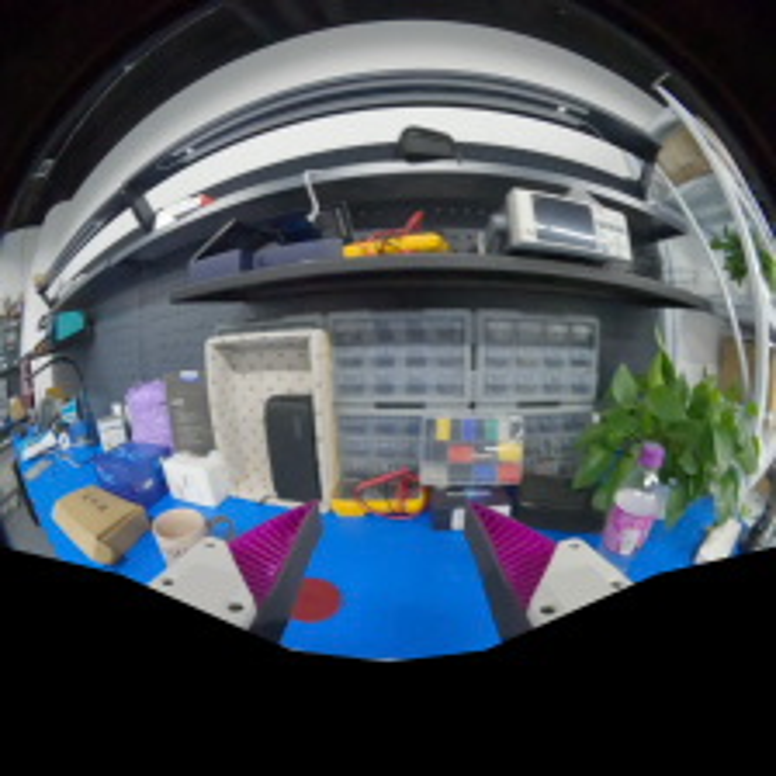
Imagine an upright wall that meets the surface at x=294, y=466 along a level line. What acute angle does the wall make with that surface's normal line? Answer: 88°
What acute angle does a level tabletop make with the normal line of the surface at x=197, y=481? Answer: 2°
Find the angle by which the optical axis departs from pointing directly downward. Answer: 79°
